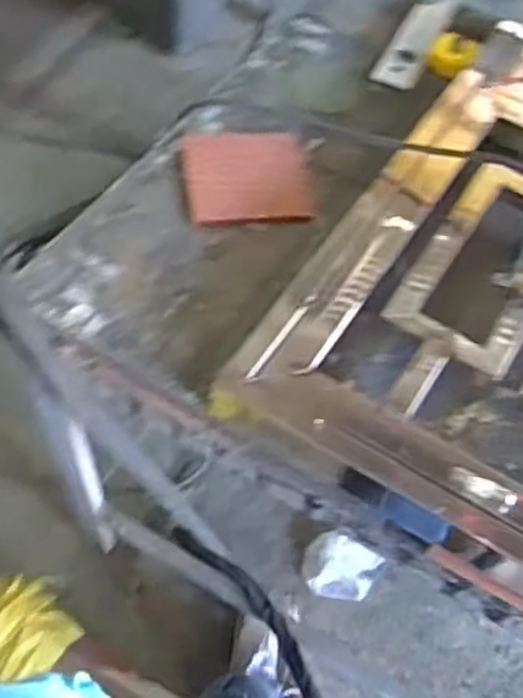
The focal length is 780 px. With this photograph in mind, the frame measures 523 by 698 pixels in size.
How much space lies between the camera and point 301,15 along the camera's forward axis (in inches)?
41.34

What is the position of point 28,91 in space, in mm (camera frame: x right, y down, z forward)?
(-551, -611, 1876)

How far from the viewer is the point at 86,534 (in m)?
1.336

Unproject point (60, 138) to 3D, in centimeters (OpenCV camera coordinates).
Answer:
(-47.3, -49.5, 185.8)

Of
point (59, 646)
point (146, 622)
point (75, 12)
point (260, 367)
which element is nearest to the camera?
point (260, 367)

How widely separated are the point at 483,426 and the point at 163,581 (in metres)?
0.719

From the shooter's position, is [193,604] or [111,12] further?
[111,12]

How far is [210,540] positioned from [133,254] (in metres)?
0.503

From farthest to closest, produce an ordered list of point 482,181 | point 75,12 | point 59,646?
point 75,12
point 59,646
point 482,181

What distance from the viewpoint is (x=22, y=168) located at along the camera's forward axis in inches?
68.67

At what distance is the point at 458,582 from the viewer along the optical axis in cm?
69.2

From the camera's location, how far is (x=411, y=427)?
67.0cm

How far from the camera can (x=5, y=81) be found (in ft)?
6.013

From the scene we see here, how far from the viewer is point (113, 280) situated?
800 millimetres

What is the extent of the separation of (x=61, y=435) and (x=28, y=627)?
32.1 cm

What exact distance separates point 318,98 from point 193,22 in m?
1.028

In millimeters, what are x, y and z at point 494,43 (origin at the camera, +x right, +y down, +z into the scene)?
(305, -400, 1013)

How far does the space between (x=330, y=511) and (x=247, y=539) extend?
2.128 ft

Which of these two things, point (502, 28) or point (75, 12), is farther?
point (75, 12)

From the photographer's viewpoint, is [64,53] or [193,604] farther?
[64,53]

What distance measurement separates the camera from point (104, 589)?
51.07 inches

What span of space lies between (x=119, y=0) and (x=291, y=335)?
1465mm

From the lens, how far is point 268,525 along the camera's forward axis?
52.64 inches
